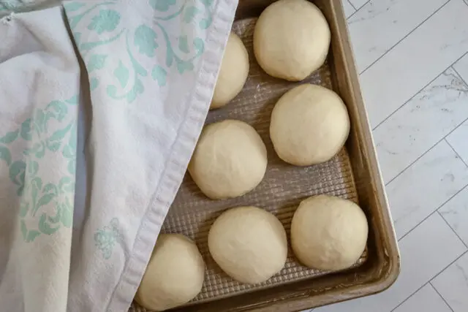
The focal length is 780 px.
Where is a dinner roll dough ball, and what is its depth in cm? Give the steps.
Position in the image: (308, 125)
Edges: (283, 159), (333, 92)
Apparent size = sqrt((333 - 283)^2 + (159 - 92)^2) = 84 px
Real size ≈ 7.5 cm
Depth = focal length * real size / apparent size = 780 * 7.5 / 84 = 69.6 cm
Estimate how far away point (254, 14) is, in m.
0.746
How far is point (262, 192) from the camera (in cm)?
72.8
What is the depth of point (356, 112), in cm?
69.3
